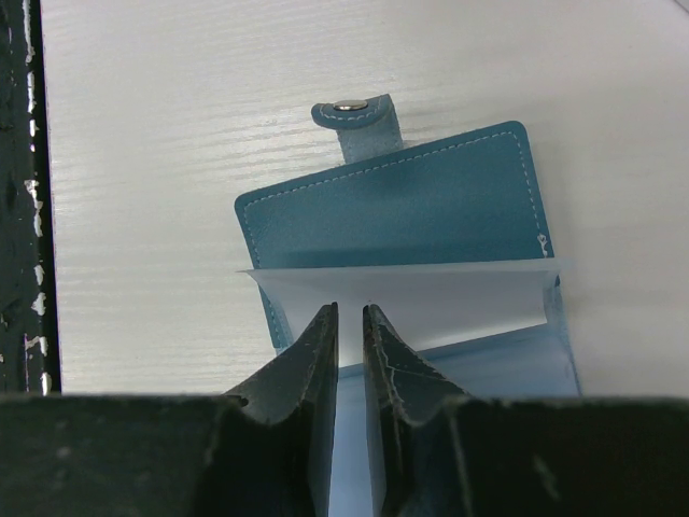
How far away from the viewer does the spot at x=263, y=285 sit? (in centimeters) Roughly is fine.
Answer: The spot at x=263, y=285 lies at roughly 17 cm from the camera.
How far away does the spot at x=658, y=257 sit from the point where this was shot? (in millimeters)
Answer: The z-distance from the camera to the spot at x=658, y=257 is 160 mm.
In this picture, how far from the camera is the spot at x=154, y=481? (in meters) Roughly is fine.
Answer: The depth of the spot at x=154, y=481 is 0.03 m.
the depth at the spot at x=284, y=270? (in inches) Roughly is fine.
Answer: The distance between the lens and the spot at x=284, y=270 is 7 in.
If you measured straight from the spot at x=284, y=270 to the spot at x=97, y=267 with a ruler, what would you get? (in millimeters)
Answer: Between the spot at x=284, y=270 and the spot at x=97, y=267, the distance is 83 mm.
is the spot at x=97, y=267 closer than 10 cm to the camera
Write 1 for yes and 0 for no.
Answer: 0
